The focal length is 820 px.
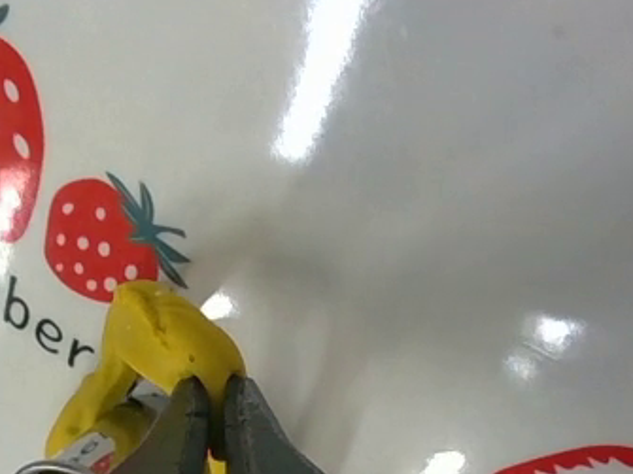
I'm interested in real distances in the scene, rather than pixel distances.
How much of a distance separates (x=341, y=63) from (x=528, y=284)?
0.052 meters

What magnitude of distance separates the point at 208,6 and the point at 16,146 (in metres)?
0.065

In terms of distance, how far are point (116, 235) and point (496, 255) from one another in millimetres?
87

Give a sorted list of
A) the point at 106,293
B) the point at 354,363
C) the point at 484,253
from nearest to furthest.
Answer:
the point at 484,253 < the point at 354,363 < the point at 106,293

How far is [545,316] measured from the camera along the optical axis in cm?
15.2

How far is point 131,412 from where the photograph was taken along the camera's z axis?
0.658ft

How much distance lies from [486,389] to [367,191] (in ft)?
0.151

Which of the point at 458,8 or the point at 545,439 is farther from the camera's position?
the point at 545,439

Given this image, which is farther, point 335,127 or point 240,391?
point 335,127

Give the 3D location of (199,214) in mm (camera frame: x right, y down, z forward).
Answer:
(-26, -5, 176)

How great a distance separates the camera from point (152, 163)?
0.577 feet

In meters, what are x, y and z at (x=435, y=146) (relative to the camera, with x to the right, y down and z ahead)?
(0.020, -0.016, 0.149)

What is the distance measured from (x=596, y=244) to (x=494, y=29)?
1.57 inches

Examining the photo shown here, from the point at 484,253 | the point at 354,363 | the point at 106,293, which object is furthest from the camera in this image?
the point at 106,293

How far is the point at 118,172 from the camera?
0.181 meters

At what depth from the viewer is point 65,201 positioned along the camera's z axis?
191 millimetres

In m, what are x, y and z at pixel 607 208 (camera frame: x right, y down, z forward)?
(0.047, -0.004, 0.141)

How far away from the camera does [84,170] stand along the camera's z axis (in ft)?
0.607

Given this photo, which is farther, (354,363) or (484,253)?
(354,363)

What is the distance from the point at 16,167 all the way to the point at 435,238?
0.340ft

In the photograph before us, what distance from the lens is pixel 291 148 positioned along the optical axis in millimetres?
161

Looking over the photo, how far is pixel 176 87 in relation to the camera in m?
0.166

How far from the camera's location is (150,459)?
0.320 ft
